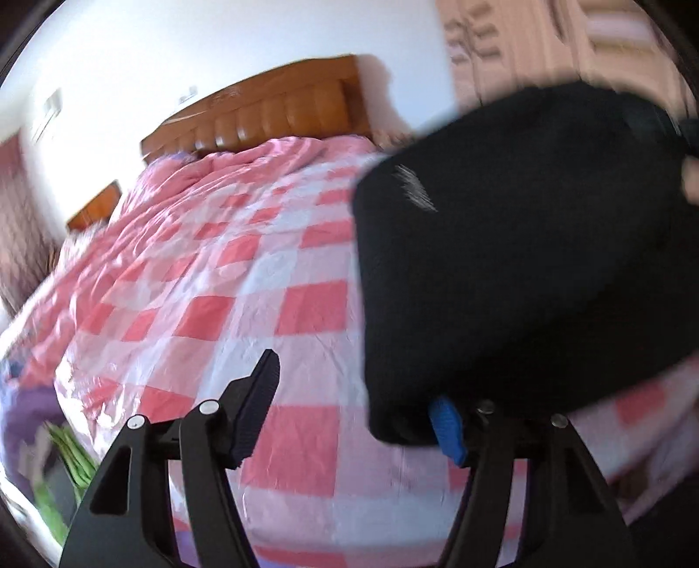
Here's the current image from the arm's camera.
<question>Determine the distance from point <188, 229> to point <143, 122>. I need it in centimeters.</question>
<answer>213.5 centimeters.</answer>
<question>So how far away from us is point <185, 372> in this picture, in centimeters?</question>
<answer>18.3 centimeters.</answer>
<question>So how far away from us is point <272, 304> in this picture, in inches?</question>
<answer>8.9 inches.</answer>
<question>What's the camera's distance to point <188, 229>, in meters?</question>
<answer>0.424 meters.</answer>
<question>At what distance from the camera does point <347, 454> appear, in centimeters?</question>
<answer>12.3 centimeters.</answer>
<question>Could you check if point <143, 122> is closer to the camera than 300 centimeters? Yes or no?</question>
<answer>Yes.</answer>
